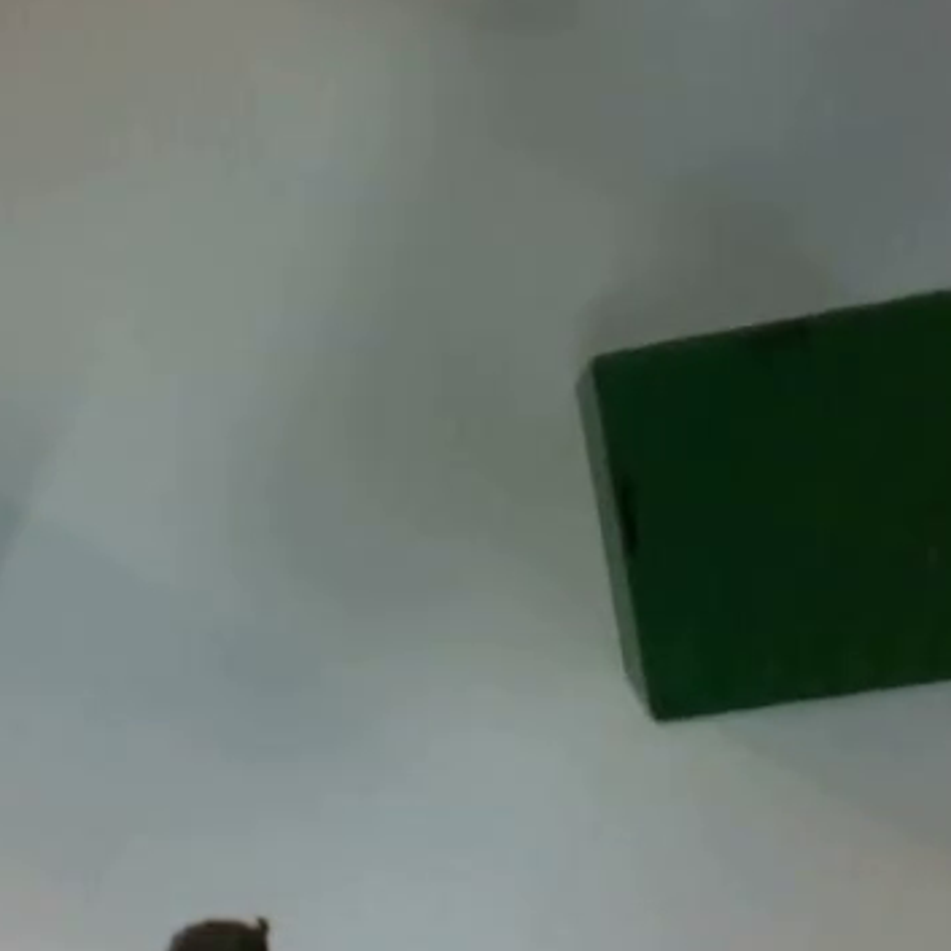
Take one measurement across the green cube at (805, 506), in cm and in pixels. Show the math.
True size: about 4.8 cm
Edges: (774, 321), (838, 695)
Size in the image = sqrt((838 - 774)^2 + (695 - 321)^2) = 379 px
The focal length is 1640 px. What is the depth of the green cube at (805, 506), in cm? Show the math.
Distance = focal length * true size / size in the image = 1640 * 4.8 / 379 = 20.8 cm
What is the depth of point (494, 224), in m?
0.256
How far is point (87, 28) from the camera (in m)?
0.260
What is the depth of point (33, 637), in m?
0.267
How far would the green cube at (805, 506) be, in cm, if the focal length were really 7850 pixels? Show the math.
Distance = focal length * true size / size in the image = 7850 * 4.8 / 379 = 99.4 cm
